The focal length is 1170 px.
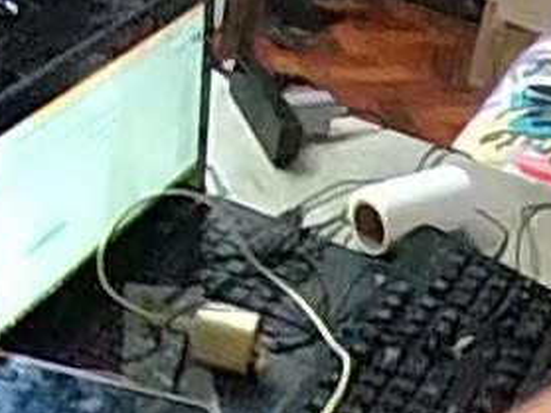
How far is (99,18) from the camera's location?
1.159 metres

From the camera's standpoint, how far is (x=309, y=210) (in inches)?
42.87

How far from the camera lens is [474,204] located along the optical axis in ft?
3.606

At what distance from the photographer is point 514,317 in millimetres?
951

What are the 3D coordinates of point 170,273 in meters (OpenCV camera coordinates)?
(-0.085, 0.054, 0.944)

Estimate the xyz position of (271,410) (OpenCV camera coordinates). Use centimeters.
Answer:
(-0.3, 14.9, 86.2)

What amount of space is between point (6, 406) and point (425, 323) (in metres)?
0.370

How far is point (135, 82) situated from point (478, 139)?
0.585 m

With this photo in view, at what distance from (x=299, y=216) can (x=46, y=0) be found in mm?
333

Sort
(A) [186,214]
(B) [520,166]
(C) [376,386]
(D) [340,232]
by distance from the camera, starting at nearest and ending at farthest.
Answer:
1. (C) [376,386]
2. (A) [186,214]
3. (D) [340,232]
4. (B) [520,166]

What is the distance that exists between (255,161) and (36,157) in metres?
0.223

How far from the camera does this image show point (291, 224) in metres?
1.060

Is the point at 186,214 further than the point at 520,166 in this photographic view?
No

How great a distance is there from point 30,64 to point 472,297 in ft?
1.664

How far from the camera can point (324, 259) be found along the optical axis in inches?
39.14

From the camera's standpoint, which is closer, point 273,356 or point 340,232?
point 273,356

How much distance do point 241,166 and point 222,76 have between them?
0.613 ft

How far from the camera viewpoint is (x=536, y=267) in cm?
107.3

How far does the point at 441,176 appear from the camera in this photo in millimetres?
1093

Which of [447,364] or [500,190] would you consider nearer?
[447,364]

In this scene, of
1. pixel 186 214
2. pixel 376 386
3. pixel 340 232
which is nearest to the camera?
pixel 376 386

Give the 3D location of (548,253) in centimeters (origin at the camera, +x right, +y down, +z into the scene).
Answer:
(24.8, 4.3, 107.2)

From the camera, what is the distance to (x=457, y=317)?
0.933m
